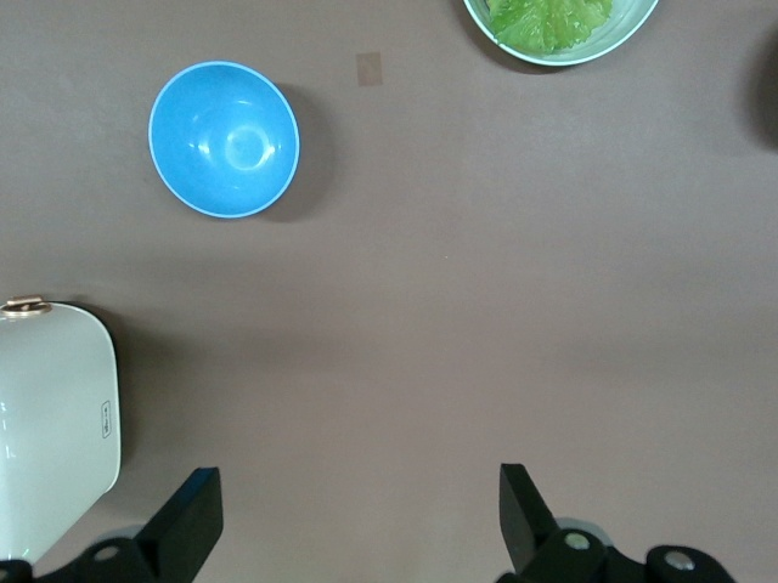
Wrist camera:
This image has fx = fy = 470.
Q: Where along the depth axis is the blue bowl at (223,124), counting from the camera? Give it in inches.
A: I'd say 18.4 in.
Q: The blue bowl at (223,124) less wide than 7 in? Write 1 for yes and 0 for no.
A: 1
